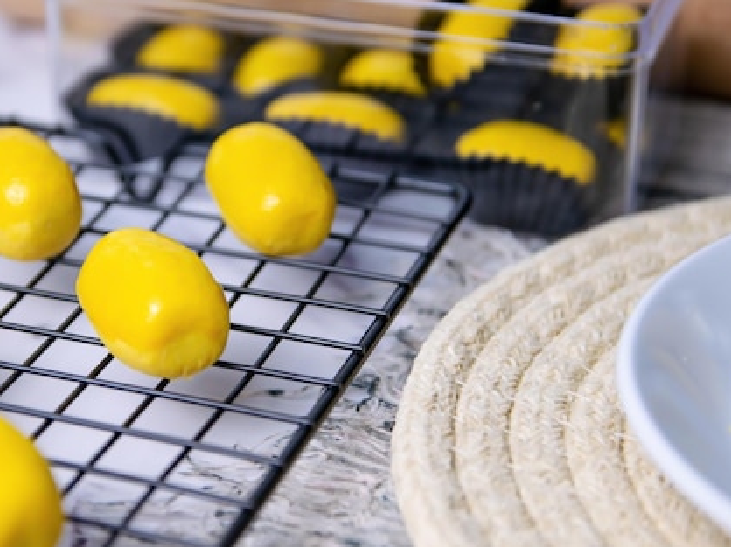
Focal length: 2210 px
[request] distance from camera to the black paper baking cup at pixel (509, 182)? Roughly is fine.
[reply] 0.51 metres
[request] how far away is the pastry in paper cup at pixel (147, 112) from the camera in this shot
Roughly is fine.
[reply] 0.54 metres
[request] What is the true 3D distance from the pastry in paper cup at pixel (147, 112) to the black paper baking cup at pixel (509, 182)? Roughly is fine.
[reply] 0.09 metres
